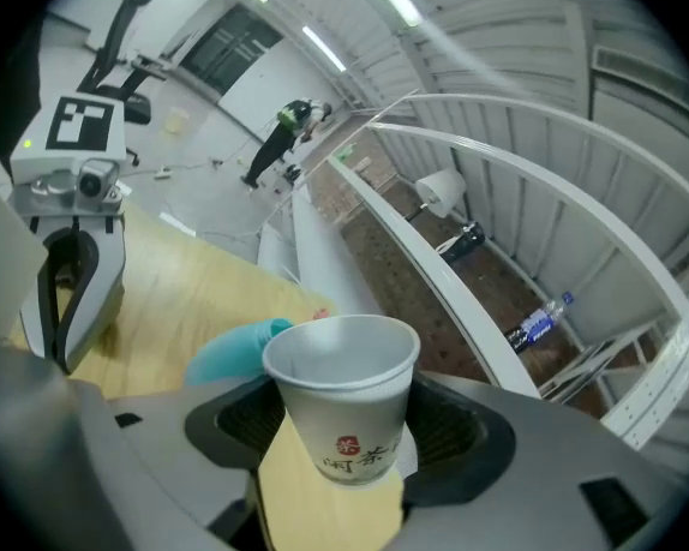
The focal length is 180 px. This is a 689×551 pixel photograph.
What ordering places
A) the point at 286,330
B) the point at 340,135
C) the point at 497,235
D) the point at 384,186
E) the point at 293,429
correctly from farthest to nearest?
1. the point at 340,135
2. the point at 384,186
3. the point at 497,235
4. the point at 293,429
5. the point at 286,330

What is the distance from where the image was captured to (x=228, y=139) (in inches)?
99.37

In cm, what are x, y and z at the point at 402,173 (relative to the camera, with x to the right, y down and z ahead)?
(53.2, -94.1, 150.2)

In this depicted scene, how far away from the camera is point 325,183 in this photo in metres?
2.790

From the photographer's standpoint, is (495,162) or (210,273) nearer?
(210,273)

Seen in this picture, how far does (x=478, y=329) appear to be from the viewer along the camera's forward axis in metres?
0.291

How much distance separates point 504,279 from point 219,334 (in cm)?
117.7

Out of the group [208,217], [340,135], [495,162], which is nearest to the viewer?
[495,162]

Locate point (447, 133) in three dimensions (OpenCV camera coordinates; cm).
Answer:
(43.1, -60.2, 59.3)

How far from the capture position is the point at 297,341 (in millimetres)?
96

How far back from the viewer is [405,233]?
51.5 cm

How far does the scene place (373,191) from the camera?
0.719 meters

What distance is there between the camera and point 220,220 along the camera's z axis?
141.5 cm

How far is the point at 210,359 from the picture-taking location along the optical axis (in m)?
0.111

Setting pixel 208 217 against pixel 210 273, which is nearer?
pixel 210 273

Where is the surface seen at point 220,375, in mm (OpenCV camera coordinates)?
(-88, 70, 103)

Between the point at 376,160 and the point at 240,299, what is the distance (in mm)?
2509

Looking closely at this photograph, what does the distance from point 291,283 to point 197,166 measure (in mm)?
2287

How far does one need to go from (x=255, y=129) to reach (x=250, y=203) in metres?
3.234

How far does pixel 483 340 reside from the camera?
10.90 inches

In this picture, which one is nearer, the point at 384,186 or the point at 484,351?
the point at 484,351

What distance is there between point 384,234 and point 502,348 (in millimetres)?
1343

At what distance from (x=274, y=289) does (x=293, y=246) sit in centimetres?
148.9
